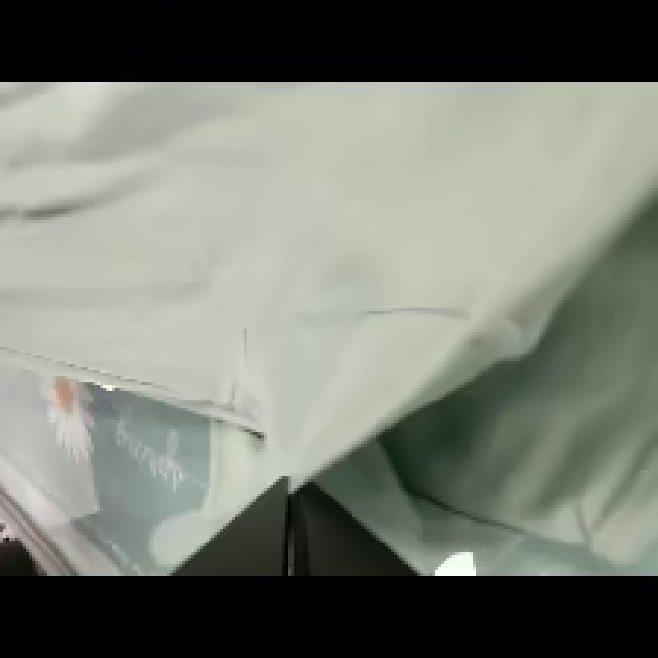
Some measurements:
Q1. At what distance from the camera does the spot at (621, 430) appear? In mm, please.
A1. 215 mm

Q2. What distance is there between the spot at (500, 468) and the spot at (518, 386)? In mm, please.
A2. 32 mm

Q3. Range to the spot at (494, 480)? In mm, please.
A3. 249 mm

Q4. what depth is the spot at (609, 374) at
In mm, please.
A4. 214 mm

Q5. Which of these two is further from the camera: the spot at (518, 386), the spot at (233, 553)?
A5. the spot at (518, 386)

Q6. How far is it from the spot at (494, 480) over to the spot at (621, 430)? In mm, please.
A6. 50 mm

